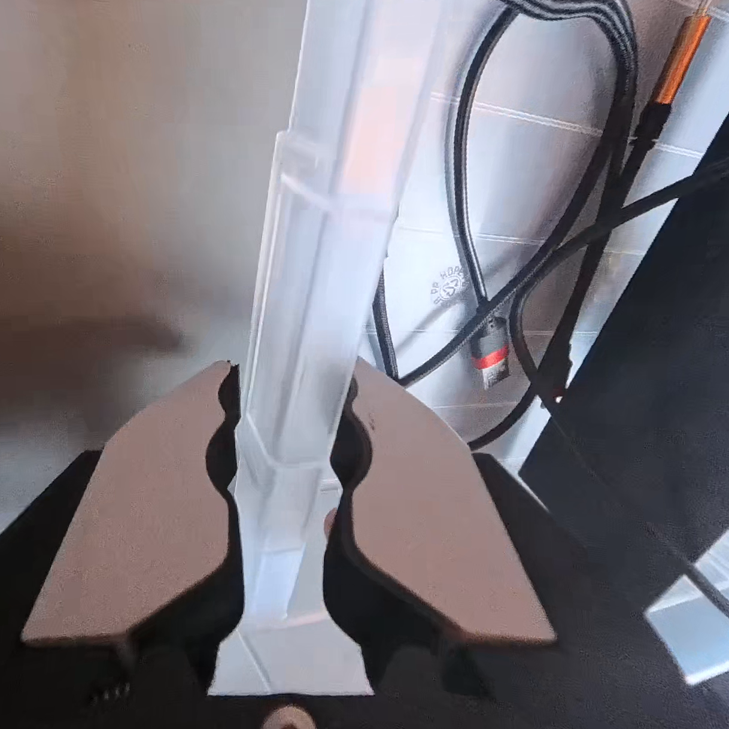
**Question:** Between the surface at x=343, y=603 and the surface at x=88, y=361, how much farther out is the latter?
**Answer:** 5.5 centimeters.

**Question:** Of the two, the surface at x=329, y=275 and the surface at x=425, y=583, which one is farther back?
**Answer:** The surface at x=329, y=275.

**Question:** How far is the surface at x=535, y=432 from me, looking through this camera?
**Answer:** 23.9 centimeters.

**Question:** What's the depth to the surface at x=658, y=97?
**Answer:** 15.7 centimeters.

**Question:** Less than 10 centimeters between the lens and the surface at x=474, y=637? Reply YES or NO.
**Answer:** YES.

